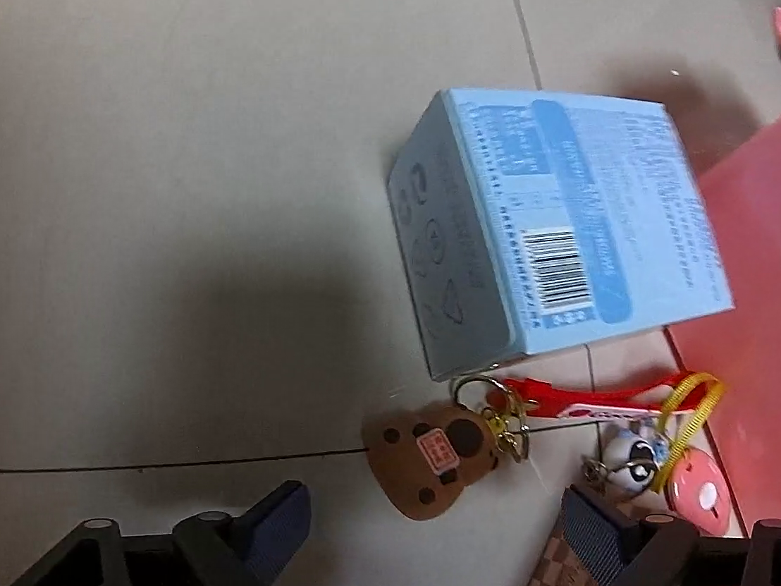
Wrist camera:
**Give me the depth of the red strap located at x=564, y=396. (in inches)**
7.7 inches

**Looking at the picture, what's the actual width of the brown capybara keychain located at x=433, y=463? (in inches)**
1.6 inches

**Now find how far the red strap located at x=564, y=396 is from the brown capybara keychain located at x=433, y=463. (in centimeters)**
6.3 centimeters

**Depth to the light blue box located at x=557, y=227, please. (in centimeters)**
13.9 centimeters

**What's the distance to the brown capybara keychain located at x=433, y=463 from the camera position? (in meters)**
0.164 meters

